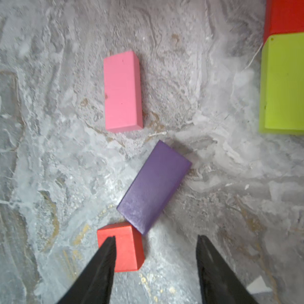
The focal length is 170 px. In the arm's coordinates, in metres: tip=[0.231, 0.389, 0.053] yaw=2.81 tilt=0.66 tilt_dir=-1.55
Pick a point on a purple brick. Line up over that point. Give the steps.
Purple brick: at (154, 186)
Going straight down, the gripper lands at: (171, 228)
Gap right in the image ≈ -0.009 m
Gap up in the image ≈ 0.031 m
Image right, in the arm's axes = (cos(yaw), sin(yaw)) = (cos(2.81), sin(2.81)) = (-0.946, 0.326)
Image up, in the arm's axes = (-sin(yaw), cos(yaw)) = (-0.326, -0.946)
Move = gap right · image right + gap up · image up = -0.009 · (-0.946, 0.326) + 0.031 · (-0.326, -0.946) = (-0.002, -0.032) m
Goal = tip + move = (0.231, 0.389) + (-0.002, -0.032) = (0.229, 0.357) m
Length of the move = √((-0.002)² + (-0.032)²) = 0.032 m
Already lined up (within 0.02 m)? 0.032 ≥ 0.02, so no
